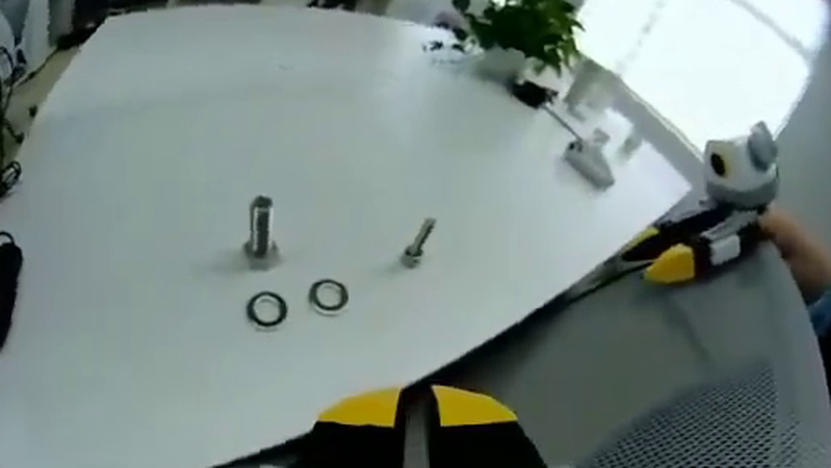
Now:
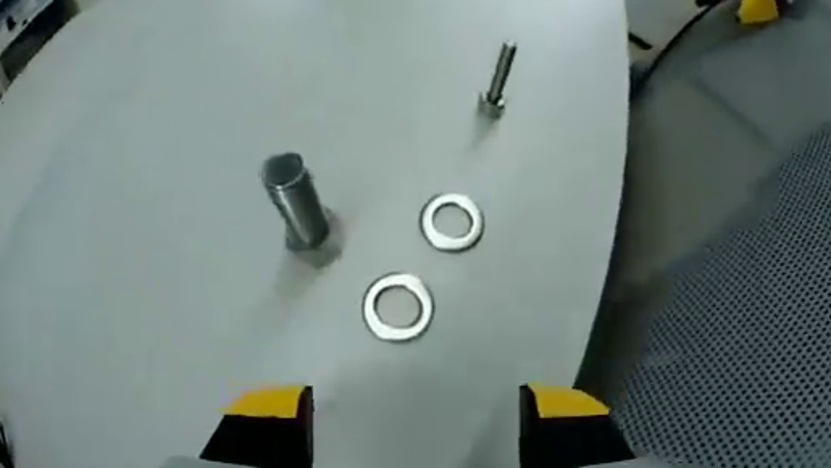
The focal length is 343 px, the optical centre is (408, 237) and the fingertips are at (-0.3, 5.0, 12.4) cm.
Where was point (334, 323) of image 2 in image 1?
[230, 298]
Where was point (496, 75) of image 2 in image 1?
[418, 236]
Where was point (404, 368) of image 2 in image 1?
[243, 340]
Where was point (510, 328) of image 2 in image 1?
[314, 365]
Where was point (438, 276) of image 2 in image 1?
[300, 313]
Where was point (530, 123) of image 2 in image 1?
[430, 282]
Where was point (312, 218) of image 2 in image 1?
[260, 237]
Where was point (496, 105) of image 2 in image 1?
[412, 258]
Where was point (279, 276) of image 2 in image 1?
[226, 258]
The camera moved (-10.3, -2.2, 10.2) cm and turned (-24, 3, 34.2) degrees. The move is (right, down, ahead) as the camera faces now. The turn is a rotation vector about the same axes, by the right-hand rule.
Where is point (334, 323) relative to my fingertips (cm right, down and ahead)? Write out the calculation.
Match in image 1: (230, 298)
Lens distortion: too large to triangulate
Depth by eye ≈ 16.9 cm
Right of the camera ≈ -3.8 cm
Down from the camera ≈ 4.4 cm
Offset = (right, down, depth) - fingertips = (-3.8, 4.4, 16.9) - (-0.3, 5.0, 12.4) = (-3.5, -0.6, 4.5) cm
Is that point where the fingertips would close? no
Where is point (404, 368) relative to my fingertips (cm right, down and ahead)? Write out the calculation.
Match in image 1: (243, 340)
Lens distortion: too large to triangulate
Depth by eye ≈ 16.2 cm
Right of the camera ≈ -0.2 cm
Down from the camera ≈ 6.6 cm
Offset = (right, down, depth) - fingertips = (-0.2, 6.6, 16.2) - (-0.3, 5.0, 12.4) = (0.1, 1.6, 3.8) cm
Is that point where the fingertips would close? no
